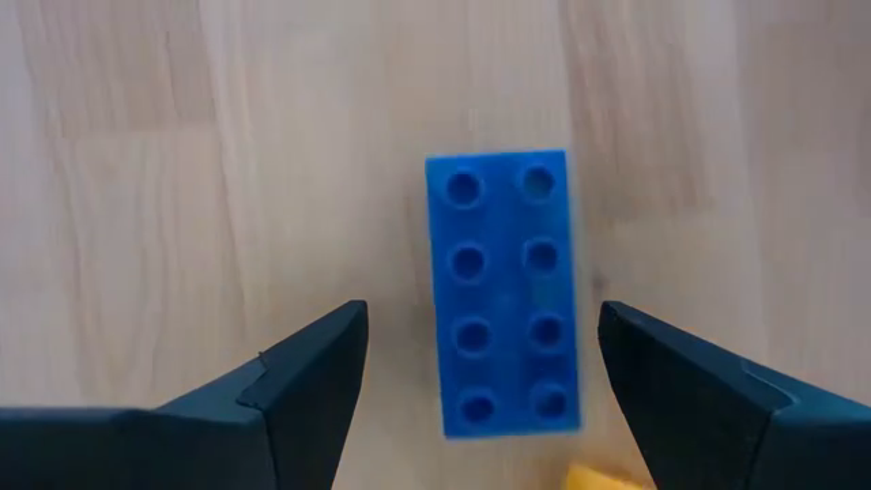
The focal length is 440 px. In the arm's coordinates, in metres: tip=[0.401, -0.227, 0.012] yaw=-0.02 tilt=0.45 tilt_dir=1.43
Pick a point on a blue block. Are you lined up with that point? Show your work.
Blue block: pixel (506, 291)
Going straight down, the gripper lands at: (480, 326)
Error right in the image ≈ 0.004 m
Error up in the image ≈ 0.009 m
Image right, in the arm's axes = (cos(yaw), sin(yaw)) = (cos(-0.02), sin(-0.02)) = (1.000, -0.020)
Image up, in the arm's axes = (-sin(yaw), cos(yaw)) = (0.020, 1.000)
Move = error right × image right + error up × image up = 0.004 × (1.000, -0.020) + 0.009 × (0.020, 1.000) = (0.004, 0.009) m
Goal = tip + move = (0.401, -0.227) + (0.004, 0.009) = (0.405, -0.218) m
Distance to move = √(0.004² + 0.009²) = 0.010 m
Lined up (within 0.02 m)? 0.010 < 0.02, so yes
